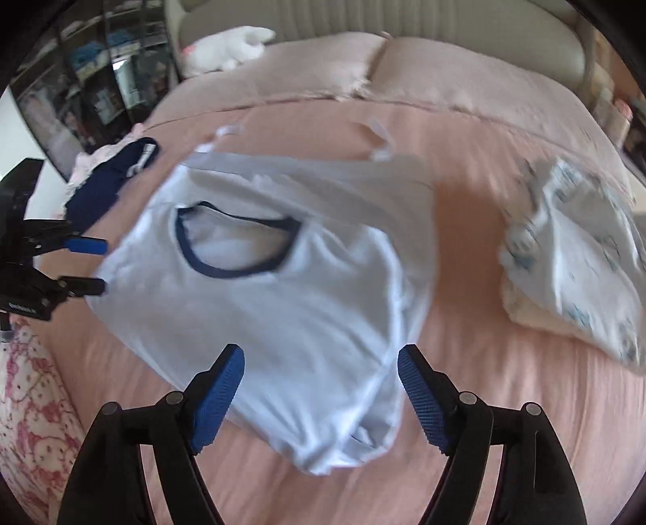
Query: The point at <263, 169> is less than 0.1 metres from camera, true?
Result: no
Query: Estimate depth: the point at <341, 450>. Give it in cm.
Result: 13.0
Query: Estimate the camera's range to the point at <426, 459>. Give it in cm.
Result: 12.1
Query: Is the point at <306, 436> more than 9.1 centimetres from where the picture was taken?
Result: yes
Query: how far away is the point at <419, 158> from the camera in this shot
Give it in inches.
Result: 10.0
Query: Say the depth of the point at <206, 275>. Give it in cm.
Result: 21.2
